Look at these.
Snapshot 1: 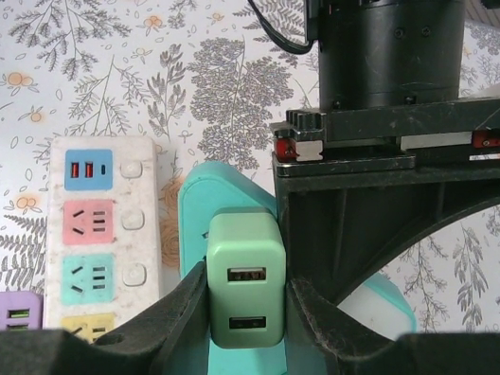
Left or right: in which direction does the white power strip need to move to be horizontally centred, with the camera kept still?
right
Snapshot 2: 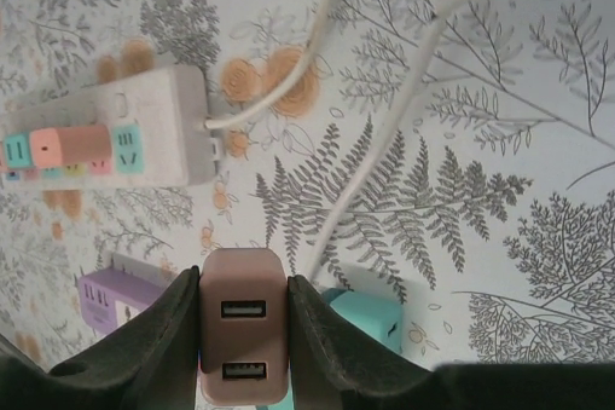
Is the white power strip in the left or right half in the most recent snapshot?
left
